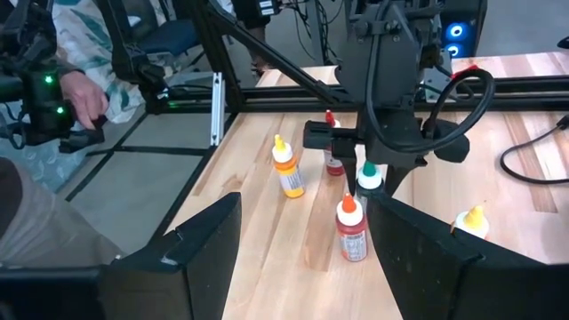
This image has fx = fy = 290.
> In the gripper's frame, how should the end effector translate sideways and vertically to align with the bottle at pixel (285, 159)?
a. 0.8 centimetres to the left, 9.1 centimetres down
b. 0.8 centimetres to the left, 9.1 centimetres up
a.
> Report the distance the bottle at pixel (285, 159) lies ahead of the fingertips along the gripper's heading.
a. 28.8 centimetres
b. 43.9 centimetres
a.
